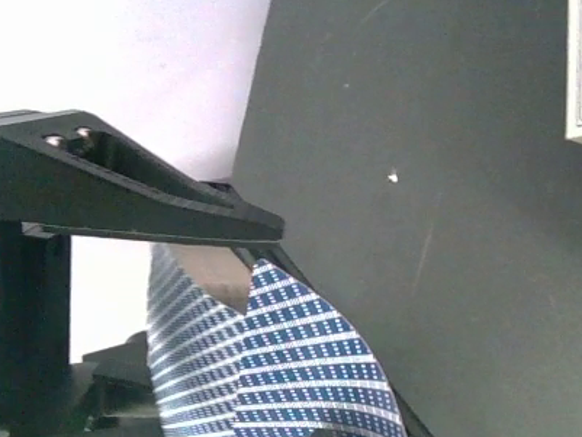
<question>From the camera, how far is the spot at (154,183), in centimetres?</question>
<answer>18.2 centimeters.</answer>
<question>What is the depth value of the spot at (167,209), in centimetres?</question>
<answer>15.1 centimeters.</answer>
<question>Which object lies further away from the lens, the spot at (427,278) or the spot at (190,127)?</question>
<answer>The spot at (190,127).</answer>
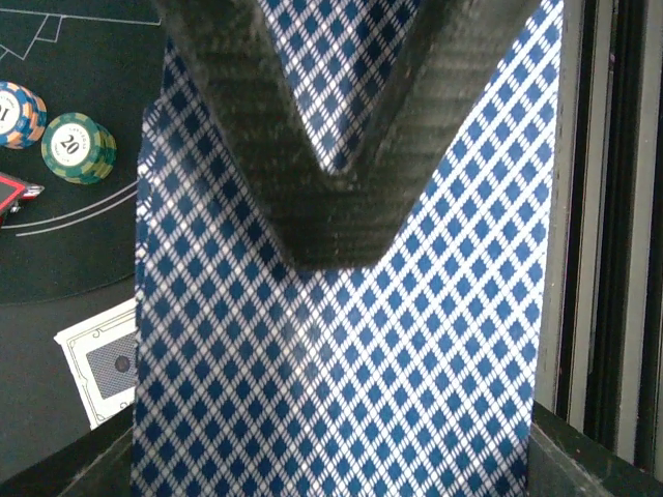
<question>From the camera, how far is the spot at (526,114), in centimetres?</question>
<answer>6.4 centimeters.</answer>
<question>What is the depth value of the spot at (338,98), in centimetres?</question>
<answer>6.5 centimeters.</answer>
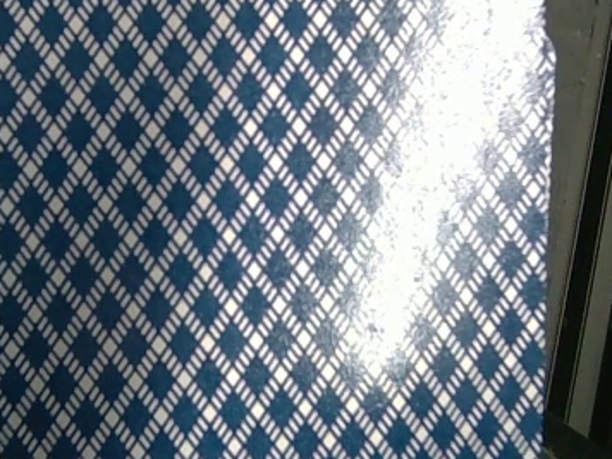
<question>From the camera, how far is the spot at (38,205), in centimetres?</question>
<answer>6.0 centimeters.</answer>
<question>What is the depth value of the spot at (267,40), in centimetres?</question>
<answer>6.2 centimeters.</answer>
